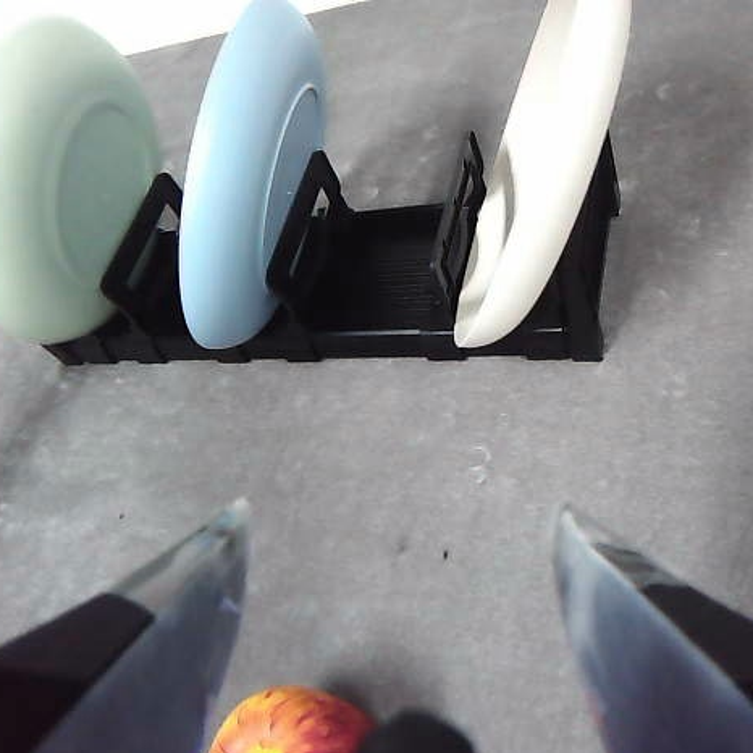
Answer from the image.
gripper move to the apple @ (286, 732) (L/R, U/D, F/B)	Left by 45 mm / down by 157 mm / forward by 101 mm.
the rack @ (361, 275) sideways distance from gripper	Left by 28 mm.
fingertips to the rack @ (361, 275) along approach axis	372 mm.
